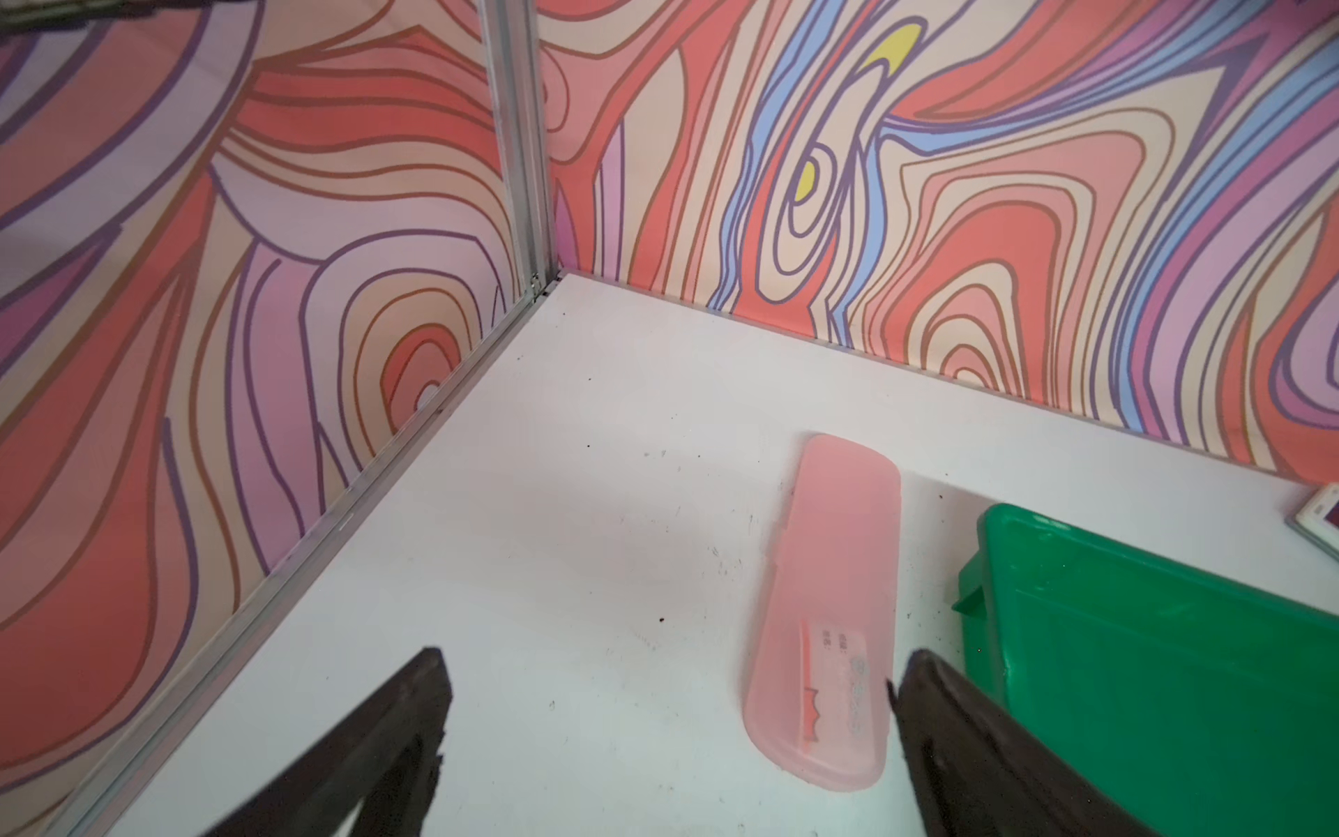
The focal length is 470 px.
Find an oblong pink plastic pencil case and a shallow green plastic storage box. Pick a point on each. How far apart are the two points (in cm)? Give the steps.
Oblong pink plastic pencil case: pixel (835, 602), depth ≈ 28.9 cm
Shallow green plastic storage box: pixel (989, 549), depth ≈ 27.3 cm
Difference across the image ≈ 9.1 cm
Depth difference = 28.9 − 27.3 = 1.6 cm
Total distance = √(difference across the image² + depth difference²) = √(9.1² + 1.6²) = 9.2 cm
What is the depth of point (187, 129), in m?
0.22
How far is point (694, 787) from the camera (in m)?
0.24
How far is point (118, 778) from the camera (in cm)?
23.2
